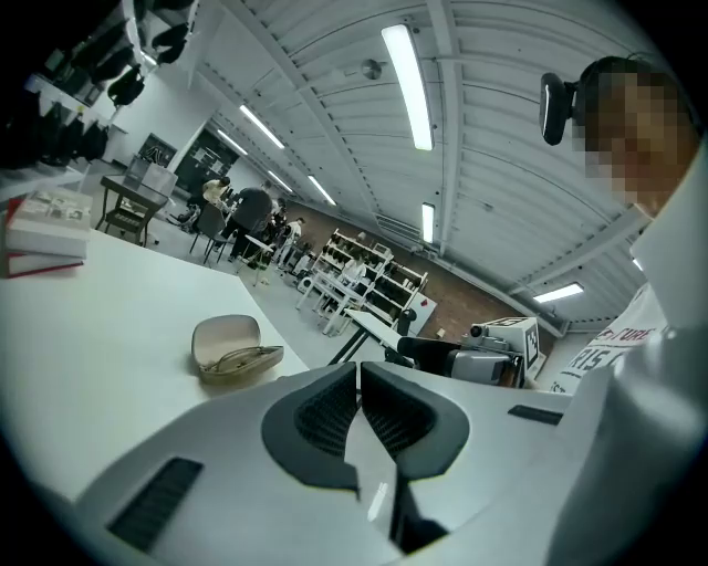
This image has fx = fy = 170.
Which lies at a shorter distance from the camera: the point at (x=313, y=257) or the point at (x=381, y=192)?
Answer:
point at (x=381, y=192)
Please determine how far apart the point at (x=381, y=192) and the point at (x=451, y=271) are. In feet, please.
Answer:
8.3
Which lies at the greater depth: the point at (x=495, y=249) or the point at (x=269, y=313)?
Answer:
point at (x=495, y=249)
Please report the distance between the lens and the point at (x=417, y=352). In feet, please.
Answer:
0.6
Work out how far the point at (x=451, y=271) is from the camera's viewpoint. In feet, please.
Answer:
12.4
